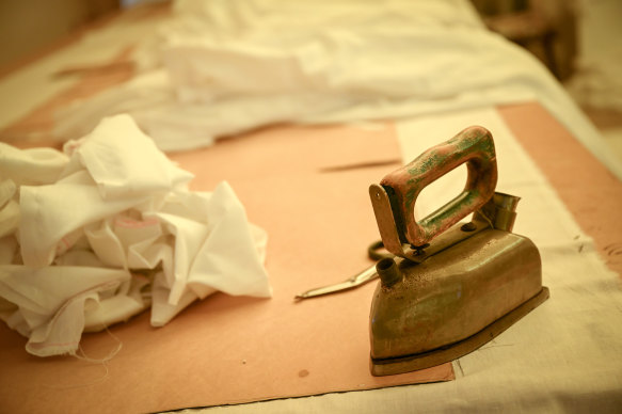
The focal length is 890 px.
Operator: Please tell me how long the antique iron is.
Robot: 0.184 m.
Operator: Tell me the distance between the iron's metal soleplate near <458, 346> and the antique iron near <448, 261>.
Robot: 0.064 m.
